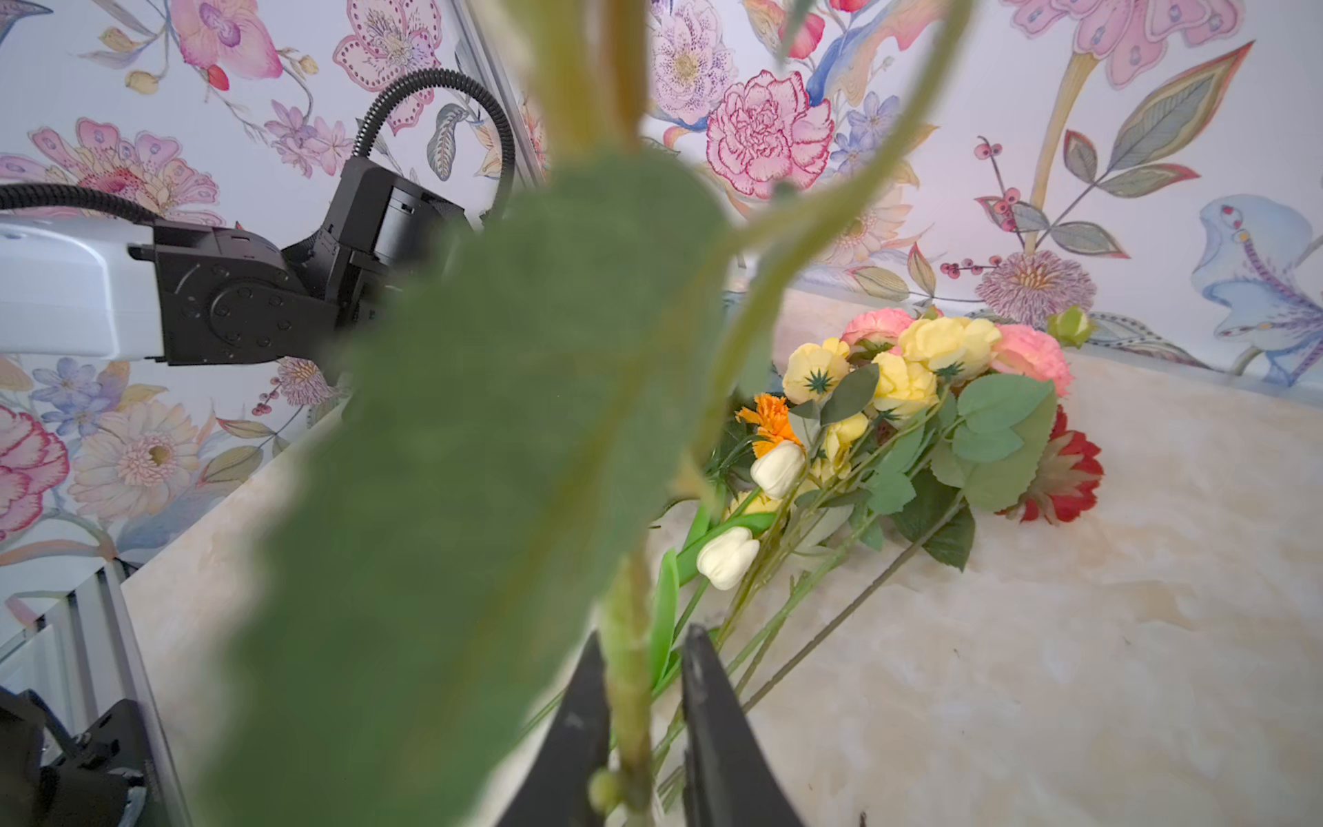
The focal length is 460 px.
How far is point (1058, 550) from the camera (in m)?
0.34
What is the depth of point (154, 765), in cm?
38.4
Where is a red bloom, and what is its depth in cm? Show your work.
Pixel: (1058, 497)
Edges: (1039, 464), (1094, 493)
Size in pixels = sqrt((1094 - 1039)^2 + (493 - 464)^2) = 62 px
True size: about 4.2 cm
Distance = focal length * true size / size in pixels = 460 * 4.2 / 62 = 31.2 cm
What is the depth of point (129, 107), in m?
0.47
